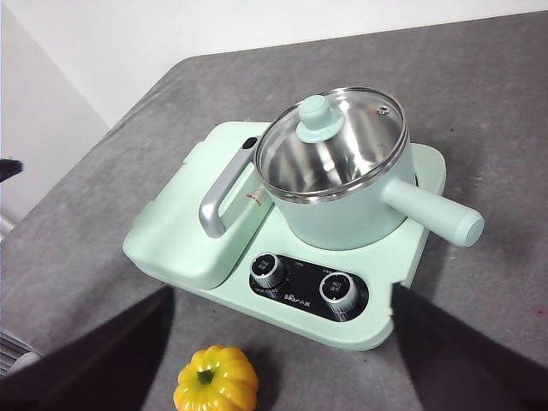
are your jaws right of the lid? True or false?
false

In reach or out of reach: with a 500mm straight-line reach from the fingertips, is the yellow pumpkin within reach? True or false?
true

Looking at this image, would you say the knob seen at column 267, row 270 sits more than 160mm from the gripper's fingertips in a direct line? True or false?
true

